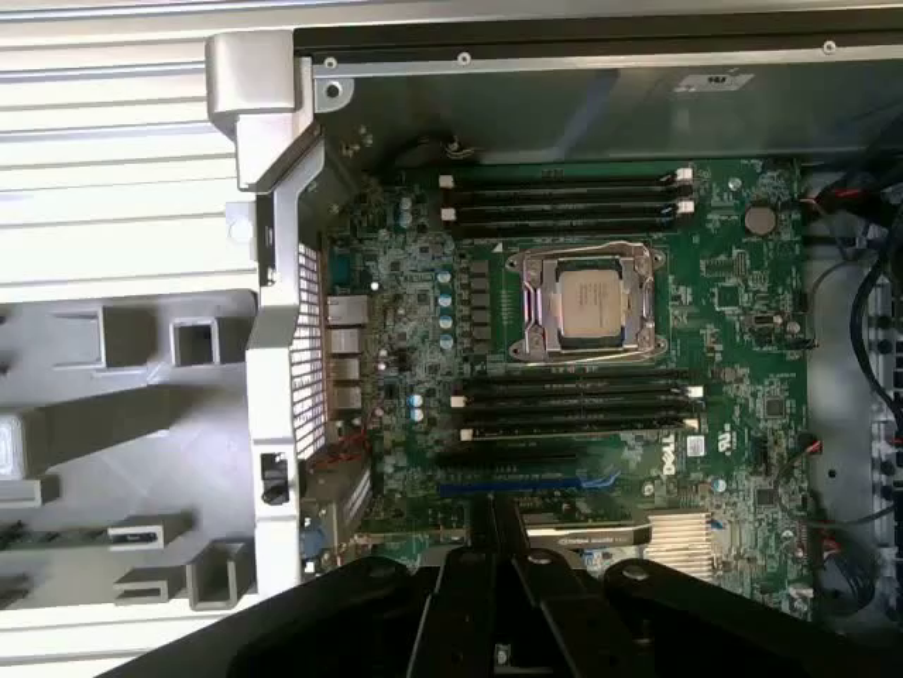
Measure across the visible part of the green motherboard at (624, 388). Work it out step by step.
Real size ≈ 28.7 cm
Opposite edges: (360, 388), (806, 388)
Size in the image = 806 − 360 = 446 px
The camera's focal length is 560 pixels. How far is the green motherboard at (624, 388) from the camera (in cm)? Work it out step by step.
Distance = focal length × real size / size in the image = 560 × 28.7 / 446 = 36.0 cm
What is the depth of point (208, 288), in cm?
37.9
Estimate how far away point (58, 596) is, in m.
0.374
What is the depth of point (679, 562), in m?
0.354
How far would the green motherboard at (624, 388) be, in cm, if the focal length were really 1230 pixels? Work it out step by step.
Distance = focal length × real size / size in the image = 1230 × 28.7 / 446 = 79.2 cm
